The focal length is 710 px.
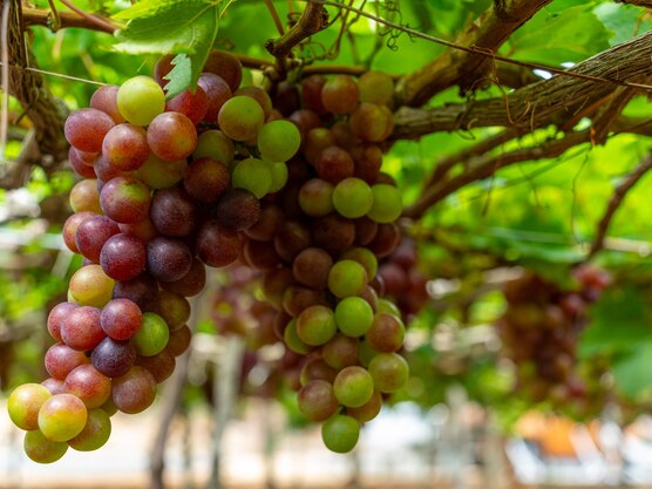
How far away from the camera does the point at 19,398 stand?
42cm

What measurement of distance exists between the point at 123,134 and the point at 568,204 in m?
1.16

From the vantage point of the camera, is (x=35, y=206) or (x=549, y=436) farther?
(x=549, y=436)

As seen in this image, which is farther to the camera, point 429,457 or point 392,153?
point 429,457

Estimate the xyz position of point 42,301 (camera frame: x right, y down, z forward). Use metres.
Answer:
(-0.81, 0.16, 2.00)

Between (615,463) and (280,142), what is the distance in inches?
225

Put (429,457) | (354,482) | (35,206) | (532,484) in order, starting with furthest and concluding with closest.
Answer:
1. (532,484)
2. (429,457)
3. (354,482)
4. (35,206)

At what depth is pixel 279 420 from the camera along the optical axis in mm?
8131

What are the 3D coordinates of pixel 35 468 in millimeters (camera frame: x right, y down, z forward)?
(-3344, 2580, 8117)

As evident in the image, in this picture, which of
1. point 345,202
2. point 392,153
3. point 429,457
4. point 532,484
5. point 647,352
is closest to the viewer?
point 345,202

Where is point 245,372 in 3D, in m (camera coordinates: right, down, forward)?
(-0.30, 0.48, 2.69)

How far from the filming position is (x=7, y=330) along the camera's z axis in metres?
2.32

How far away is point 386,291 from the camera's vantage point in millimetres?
913

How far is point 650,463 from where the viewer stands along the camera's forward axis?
6321 millimetres

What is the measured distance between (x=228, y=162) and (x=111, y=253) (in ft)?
0.34

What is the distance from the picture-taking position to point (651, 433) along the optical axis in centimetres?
722

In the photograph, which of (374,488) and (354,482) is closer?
(354,482)

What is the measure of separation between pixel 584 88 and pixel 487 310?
2.06 metres

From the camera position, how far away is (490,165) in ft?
2.65

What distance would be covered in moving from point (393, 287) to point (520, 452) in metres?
7.81

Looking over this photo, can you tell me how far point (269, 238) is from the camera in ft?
1.91

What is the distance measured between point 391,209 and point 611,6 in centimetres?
30

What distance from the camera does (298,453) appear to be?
9533 millimetres
